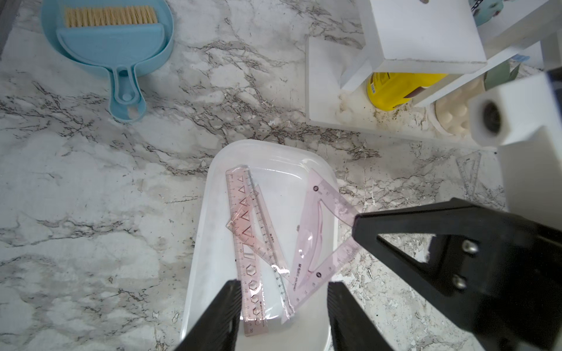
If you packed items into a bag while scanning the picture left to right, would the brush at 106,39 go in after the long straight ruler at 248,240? no
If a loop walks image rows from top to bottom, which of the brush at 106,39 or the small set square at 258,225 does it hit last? the small set square
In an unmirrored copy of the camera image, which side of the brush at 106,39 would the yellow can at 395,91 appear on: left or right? right
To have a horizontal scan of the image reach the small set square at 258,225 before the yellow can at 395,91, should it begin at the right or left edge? left
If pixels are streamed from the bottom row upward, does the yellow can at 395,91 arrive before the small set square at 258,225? no
